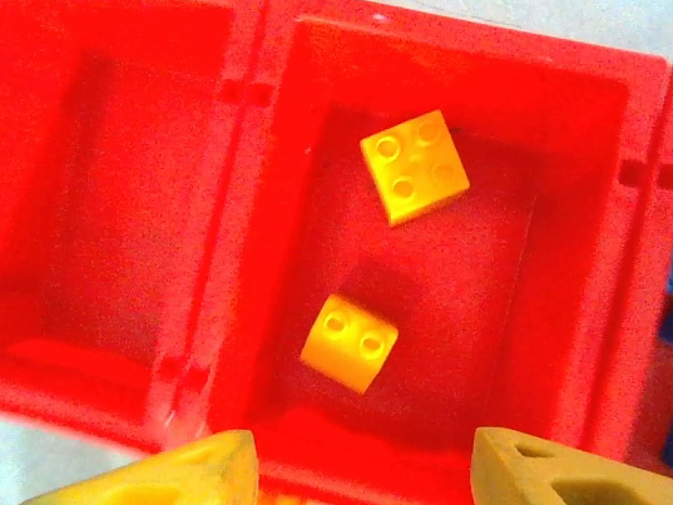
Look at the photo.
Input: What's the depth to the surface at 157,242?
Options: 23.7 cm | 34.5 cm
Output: 23.7 cm
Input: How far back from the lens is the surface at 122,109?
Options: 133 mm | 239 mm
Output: 239 mm
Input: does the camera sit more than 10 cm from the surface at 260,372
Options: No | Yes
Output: Yes
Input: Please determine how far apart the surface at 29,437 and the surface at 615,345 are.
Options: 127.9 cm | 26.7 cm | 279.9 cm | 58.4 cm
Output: 26.7 cm
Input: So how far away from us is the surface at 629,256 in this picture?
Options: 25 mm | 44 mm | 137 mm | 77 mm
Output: 137 mm
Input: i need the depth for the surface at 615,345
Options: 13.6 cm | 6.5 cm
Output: 13.6 cm
